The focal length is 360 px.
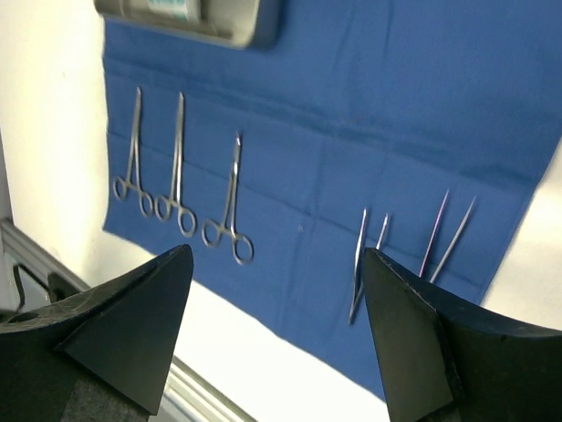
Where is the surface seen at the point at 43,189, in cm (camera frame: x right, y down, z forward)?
(-37.8, -3.4, 57.1)

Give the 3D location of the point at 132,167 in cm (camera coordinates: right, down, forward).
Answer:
(-17.2, -5.0, 41.7)

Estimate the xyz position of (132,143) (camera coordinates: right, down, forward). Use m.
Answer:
(-0.166, -0.075, 0.403)

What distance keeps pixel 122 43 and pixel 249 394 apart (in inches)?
15.79

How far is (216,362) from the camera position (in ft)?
1.374

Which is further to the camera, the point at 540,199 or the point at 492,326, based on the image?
the point at 540,199

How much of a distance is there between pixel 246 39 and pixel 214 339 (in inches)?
12.34

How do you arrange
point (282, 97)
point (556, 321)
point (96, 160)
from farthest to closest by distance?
1. point (96, 160)
2. point (282, 97)
3. point (556, 321)

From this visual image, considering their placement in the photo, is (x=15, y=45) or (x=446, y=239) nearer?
(x=446, y=239)

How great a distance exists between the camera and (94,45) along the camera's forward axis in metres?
0.405

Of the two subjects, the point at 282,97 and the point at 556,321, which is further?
the point at 282,97

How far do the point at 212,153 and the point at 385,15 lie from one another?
0.618 feet

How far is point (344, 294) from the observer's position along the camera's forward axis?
0.957 ft

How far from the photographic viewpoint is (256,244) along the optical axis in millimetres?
334

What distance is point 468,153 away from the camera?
0.708ft

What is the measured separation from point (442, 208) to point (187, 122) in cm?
24.3

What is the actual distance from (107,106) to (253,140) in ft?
0.711

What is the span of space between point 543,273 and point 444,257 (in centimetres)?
5.5

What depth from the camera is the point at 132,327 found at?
9.6 cm

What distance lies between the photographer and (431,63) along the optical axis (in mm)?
216

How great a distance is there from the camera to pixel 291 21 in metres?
0.261

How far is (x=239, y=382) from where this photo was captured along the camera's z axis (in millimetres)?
403

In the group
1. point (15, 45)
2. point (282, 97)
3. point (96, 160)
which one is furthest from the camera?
point (15, 45)
